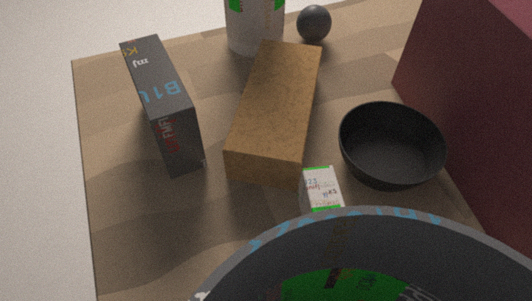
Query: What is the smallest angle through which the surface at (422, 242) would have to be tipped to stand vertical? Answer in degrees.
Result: 0°
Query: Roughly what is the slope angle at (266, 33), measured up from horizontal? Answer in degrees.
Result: 90°
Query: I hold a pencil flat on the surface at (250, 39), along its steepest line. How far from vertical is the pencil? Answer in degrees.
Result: 0°
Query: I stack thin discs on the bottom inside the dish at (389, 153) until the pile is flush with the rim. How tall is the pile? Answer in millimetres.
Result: 24 mm
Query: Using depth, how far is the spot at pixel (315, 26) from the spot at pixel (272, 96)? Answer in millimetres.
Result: 130 mm
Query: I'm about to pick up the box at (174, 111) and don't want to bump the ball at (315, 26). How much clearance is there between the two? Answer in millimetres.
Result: 155 mm
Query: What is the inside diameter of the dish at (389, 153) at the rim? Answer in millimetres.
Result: 84 mm
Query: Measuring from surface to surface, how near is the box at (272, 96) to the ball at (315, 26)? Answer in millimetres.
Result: 47 mm
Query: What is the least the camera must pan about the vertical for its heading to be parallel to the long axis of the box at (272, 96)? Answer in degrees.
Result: 11°
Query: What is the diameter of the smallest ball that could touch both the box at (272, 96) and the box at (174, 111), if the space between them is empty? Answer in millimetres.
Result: 19 mm
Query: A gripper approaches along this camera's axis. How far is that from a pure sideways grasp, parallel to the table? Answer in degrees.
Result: 53°
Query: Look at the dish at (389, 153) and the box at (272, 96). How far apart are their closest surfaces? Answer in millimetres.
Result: 25 mm
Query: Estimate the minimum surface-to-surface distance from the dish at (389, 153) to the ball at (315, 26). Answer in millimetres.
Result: 117 mm
